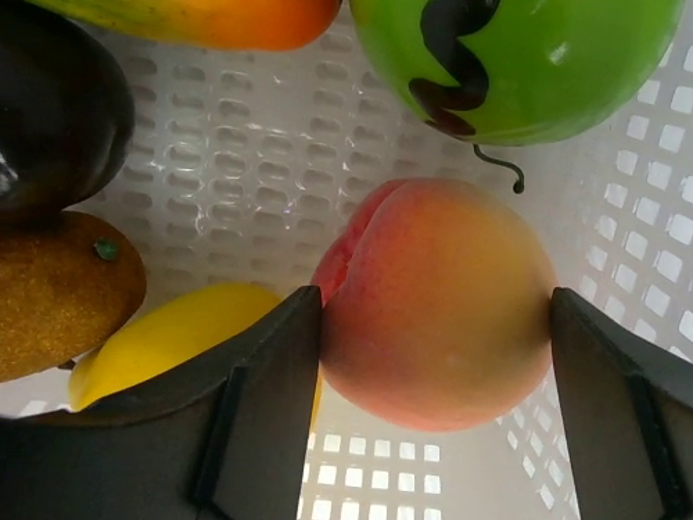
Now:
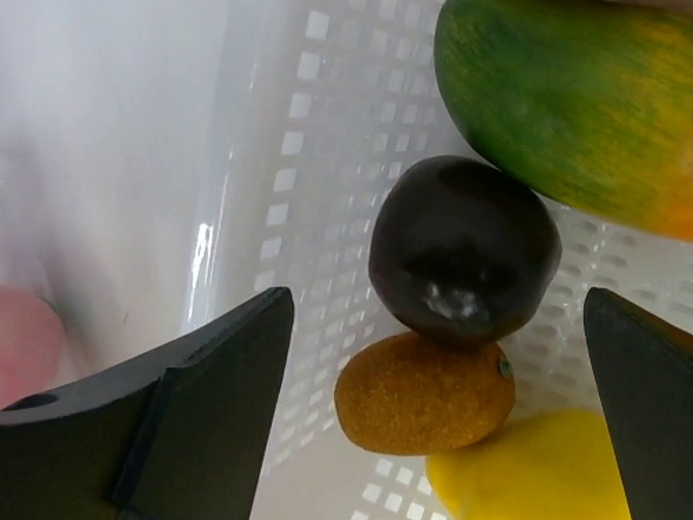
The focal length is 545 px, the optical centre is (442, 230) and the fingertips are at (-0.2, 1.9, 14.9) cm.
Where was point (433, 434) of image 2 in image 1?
out of view
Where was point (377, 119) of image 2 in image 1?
out of view
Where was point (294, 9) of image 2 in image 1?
out of view
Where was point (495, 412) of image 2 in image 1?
[92, 300]
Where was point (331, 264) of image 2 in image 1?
out of view
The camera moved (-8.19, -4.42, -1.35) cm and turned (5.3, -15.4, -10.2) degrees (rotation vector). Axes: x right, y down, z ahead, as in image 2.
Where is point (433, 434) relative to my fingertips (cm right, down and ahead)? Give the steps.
In image 1: out of view, so can't triangulate
Depth by eye ~ 19.1 cm
Right of the camera = (x - centre x) * depth / focal length = (433 - 442) * 19.1 / 545 = -0.3 cm
Down from the camera = (y - centre y) * depth / focal length = (434 - 230) * 19.1 / 545 = 7.1 cm
From the fingertips = (right, down, depth) - fingertips = (-0.3, 7.1, 19.1) - (-0.2, 1.9, 14.9) = (-0.1, 5.2, 4.2) cm
Between the fingers? no
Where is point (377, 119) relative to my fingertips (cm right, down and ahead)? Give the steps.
In image 1: out of view, so can't triangulate
Depth by eye ~ 18.2 cm
Right of the camera = (x - centre x) * depth / focal length = (377 - 442) * 18.2 / 545 = -2.2 cm
Down from the camera = (y - centre y) * depth / focal length = (119 - 230) * 18.2 / 545 = -3.7 cm
From the fingertips = (right, down, depth) - fingertips = (-2.2, -3.7, 18.2) - (-0.2, 1.9, 14.9) = (-2.0, -5.6, 3.3) cm
Between the fingers? no
